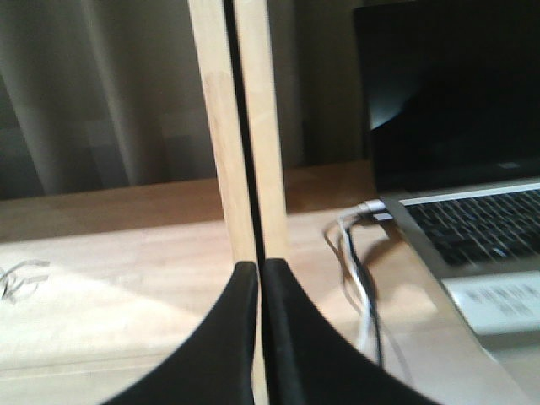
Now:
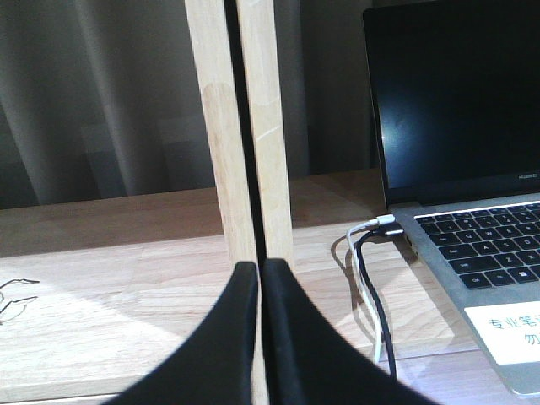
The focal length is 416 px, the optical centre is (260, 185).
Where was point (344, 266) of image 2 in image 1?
[336, 248]
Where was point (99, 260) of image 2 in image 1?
[105, 244]
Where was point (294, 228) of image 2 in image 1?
[288, 212]
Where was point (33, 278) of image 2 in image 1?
[43, 261]
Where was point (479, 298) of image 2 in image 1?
[459, 274]
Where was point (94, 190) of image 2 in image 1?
[98, 181]
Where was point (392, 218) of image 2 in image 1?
[382, 205]
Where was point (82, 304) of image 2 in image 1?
[90, 283]
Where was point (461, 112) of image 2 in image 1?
[447, 105]
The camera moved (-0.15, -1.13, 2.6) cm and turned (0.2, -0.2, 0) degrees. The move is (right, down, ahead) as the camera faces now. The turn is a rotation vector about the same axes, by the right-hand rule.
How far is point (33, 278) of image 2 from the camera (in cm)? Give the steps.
Match in image 1: (43, 261)
Lens distortion: small
With the camera's turn undone = (43, 261) rotated by (-0.2, 0.2, 0) degrees = (45, 262)
Disparity in y = 262 - 278 = -16 px
Pixels from centre = 262 - 185 = 77 px
Depth = (focal length * move down - pixels from centre * move ahead) / disparity = (416 * (-1.13) - 77 * 2.6) / (-16) = (-470.08 - 200.2) / (-16) = -670.28 / (-16) = 41.9 cm
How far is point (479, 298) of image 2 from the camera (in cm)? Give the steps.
Match in image 1: (459, 274)
Lens distortion: small
With the camera's turn undone = (459, 274) rotated by (-0.2, 0.2, 0) degrees = (461, 276)
Disparity in y = 276 - 298 = -22 px
Pixels from centre = 276 - 185 = 91 px
Depth = (focal length * move down - pixels from centre * move ahead) / disparity = (416 * (-1.13) - 91 * 2.6) / (-22) = (-470.08 - 236.6) / (-22) = -706.68 / (-22) = 32.1 cm
